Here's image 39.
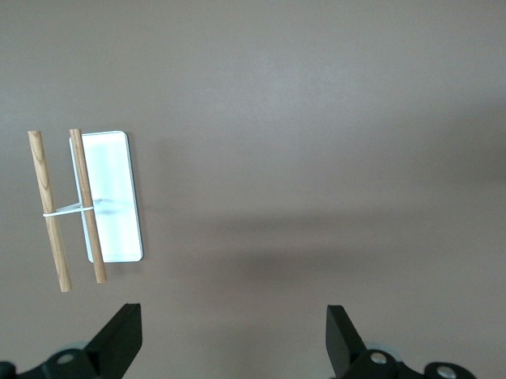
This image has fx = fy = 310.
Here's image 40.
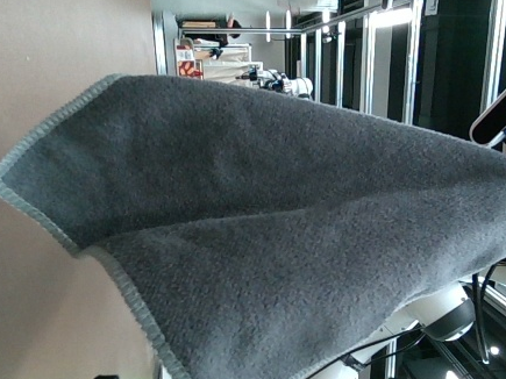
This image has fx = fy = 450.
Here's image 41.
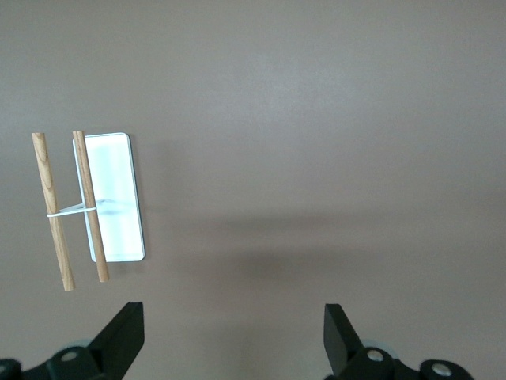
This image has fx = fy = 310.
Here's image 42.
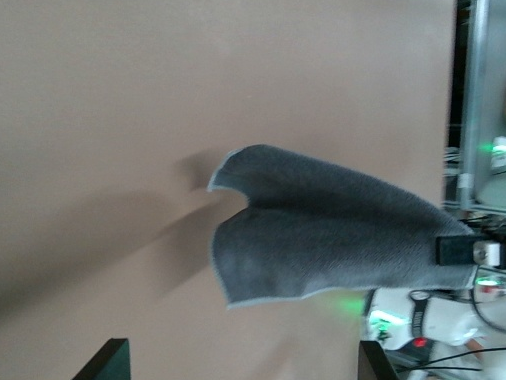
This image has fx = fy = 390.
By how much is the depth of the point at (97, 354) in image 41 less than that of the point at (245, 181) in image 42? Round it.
30 centimetres
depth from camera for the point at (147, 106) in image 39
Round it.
54 centimetres
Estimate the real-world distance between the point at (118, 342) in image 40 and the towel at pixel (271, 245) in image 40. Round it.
49 centimetres
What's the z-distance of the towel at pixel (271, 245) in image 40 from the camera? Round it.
17 centimetres
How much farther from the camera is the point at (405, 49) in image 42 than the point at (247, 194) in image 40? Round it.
85 centimetres
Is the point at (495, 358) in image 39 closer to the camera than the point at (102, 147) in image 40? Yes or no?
No
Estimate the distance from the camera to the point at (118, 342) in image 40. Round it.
59 centimetres
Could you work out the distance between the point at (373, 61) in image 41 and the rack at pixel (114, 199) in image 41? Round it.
51 centimetres
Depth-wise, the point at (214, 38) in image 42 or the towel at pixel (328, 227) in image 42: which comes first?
The towel at pixel (328, 227) in image 42
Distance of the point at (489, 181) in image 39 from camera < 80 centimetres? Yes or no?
Yes
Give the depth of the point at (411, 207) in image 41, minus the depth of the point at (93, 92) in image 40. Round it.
33 centimetres
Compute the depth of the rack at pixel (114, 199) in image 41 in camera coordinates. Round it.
57 centimetres
